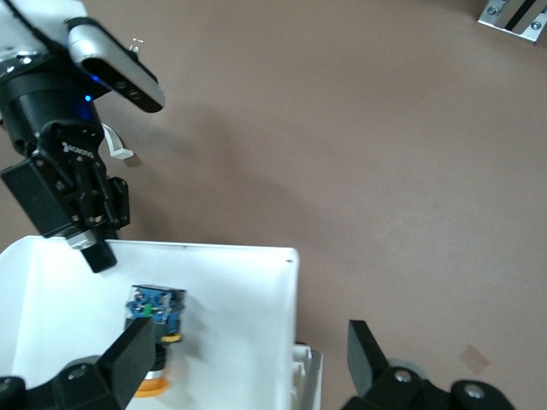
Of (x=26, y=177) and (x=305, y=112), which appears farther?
(x=305, y=112)

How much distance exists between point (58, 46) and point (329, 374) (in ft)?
1.526

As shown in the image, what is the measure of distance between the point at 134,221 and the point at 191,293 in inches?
11.77

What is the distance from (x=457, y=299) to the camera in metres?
0.427

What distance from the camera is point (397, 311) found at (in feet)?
1.439

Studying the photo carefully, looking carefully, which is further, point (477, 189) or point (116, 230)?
point (477, 189)

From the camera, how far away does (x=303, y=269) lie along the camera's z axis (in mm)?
468

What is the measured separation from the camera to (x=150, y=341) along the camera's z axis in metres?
0.147

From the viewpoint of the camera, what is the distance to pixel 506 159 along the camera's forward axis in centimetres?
43.9

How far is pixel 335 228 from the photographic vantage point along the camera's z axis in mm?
467

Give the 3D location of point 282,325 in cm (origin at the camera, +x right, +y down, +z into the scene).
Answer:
(0.5, 9.3, 25.6)

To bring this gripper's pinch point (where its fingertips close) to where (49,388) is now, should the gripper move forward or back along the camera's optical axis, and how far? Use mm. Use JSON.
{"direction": "back", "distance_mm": 62}

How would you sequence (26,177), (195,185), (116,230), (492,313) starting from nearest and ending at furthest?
(26,177) → (116,230) → (492,313) → (195,185)

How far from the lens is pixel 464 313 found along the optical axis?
0.424 m

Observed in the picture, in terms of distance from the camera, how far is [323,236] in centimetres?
46.8

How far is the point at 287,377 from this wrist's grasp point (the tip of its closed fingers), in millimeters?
111

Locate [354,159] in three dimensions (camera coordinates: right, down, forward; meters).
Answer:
(0.113, -0.068, 0.475)

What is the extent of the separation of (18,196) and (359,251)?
0.380m

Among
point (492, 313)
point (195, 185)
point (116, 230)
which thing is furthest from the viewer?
point (195, 185)

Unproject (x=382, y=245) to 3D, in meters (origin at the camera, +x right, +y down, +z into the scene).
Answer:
(0.146, 0.054, 0.453)

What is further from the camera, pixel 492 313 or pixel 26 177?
pixel 492 313

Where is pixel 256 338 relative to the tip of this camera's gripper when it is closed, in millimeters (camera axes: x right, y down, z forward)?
(-4, 44, 96)

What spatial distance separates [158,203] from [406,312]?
39.5 cm

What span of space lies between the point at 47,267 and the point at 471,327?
0.489 m

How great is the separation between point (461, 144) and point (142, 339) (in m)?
0.464

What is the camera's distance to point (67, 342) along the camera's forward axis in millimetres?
297

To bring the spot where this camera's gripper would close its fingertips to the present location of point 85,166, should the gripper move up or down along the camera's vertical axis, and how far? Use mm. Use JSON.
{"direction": "up", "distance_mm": 92}
